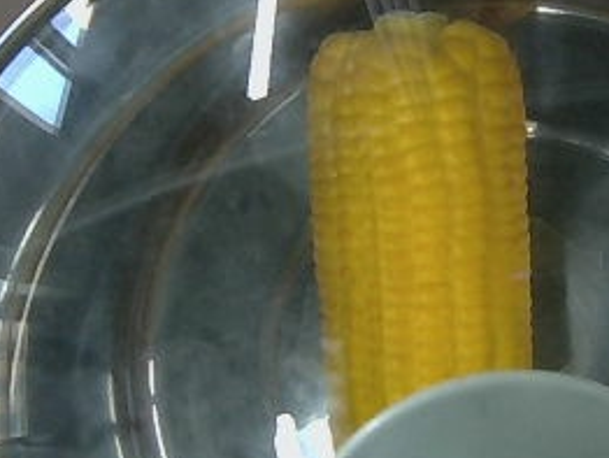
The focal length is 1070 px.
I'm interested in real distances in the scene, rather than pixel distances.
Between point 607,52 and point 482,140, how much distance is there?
0.04m

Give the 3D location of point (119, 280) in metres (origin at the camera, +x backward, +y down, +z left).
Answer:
(-0.244, 0.011, 0.040)

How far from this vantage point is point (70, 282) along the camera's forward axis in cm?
23.3

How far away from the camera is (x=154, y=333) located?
260 mm

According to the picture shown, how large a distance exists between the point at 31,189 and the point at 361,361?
3.06 inches

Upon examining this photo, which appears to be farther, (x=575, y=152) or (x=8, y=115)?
(x=575, y=152)

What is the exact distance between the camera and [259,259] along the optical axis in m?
0.27

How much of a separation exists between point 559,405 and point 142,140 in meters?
0.11

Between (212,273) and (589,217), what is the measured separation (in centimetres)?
9.9

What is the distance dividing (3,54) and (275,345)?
110 mm

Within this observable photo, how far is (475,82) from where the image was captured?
224 millimetres

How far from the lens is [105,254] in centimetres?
23.8

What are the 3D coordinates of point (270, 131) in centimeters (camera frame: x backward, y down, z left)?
(-24.4, -2.2, 0.7)

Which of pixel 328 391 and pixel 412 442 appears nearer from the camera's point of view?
pixel 412 442

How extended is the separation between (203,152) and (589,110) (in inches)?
3.84

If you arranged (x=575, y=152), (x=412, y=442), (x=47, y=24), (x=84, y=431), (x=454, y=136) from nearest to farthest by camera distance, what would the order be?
(x=412, y=442)
(x=47, y=24)
(x=454, y=136)
(x=84, y=431)
(x=575, y=152)

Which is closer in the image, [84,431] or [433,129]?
[433,129]

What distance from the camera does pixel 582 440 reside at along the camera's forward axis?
14.4 centimetres

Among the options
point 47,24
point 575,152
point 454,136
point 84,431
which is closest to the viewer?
point 47,24

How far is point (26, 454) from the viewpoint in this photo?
23.2cm

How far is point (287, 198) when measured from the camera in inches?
10.35

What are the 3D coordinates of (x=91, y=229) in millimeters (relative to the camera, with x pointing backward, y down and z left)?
(-231, 0, 44)

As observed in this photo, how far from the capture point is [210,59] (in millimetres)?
217
